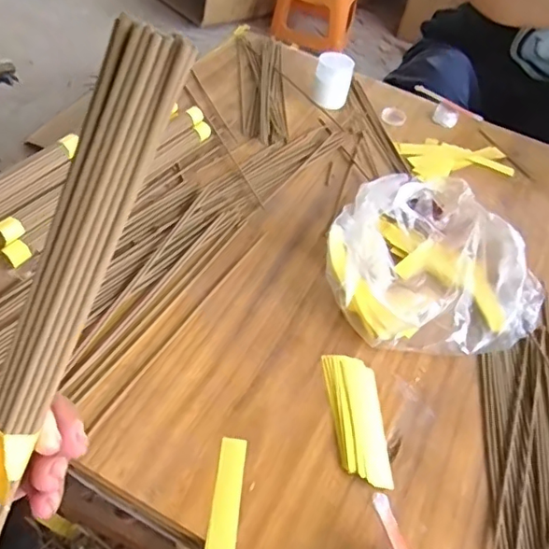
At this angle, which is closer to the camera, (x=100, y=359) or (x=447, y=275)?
(x=100, y=359)

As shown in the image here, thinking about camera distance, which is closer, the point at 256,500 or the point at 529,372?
the point at 256,500

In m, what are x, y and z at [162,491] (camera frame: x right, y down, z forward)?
(-0.087, 0.168, 0.428)

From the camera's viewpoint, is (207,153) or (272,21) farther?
(272,21)

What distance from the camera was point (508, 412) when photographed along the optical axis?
0.516 metres

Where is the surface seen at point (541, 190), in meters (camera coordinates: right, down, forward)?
(0.380, -0.119, 0.783)

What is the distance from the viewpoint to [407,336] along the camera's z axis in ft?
1.858

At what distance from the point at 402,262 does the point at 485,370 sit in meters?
0.145

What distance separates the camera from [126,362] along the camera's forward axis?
0.494 metres

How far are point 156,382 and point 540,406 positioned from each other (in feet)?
1.175

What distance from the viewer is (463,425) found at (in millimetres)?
504

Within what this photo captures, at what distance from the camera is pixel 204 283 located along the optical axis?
57.0 centimetres

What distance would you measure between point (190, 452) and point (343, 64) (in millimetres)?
614

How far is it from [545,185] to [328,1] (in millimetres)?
1254

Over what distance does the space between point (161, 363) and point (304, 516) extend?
0.180 m

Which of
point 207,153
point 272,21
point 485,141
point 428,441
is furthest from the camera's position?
point 272,21

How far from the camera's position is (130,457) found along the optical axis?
43.9 centimetres

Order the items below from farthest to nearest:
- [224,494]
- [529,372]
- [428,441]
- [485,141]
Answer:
[485,141] > [529,372] > [428,441] > [224,494]

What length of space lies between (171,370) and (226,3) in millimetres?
1674

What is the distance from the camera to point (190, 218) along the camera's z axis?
622mm

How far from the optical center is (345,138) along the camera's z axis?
78.8 centimetres

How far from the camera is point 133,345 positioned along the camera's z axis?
1.662 feet

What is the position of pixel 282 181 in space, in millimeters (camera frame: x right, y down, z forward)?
(10, -118, 701)
